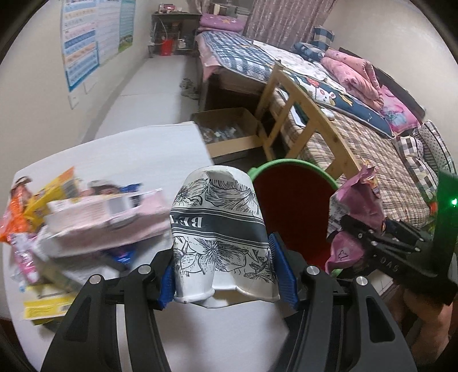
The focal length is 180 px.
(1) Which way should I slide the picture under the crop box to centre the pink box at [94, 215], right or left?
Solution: right
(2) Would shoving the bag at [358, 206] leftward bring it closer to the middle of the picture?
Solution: yes
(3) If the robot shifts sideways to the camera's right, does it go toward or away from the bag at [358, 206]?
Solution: toward
